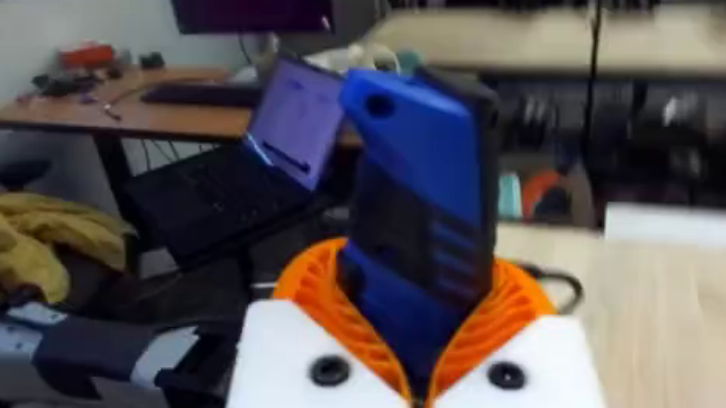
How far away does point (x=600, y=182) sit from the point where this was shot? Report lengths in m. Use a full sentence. From where the picture was taken, point (x=600, y=182) is about 1.97 metres away.
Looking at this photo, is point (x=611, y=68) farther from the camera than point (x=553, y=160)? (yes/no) Yes.
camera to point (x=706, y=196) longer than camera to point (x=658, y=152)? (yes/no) No.
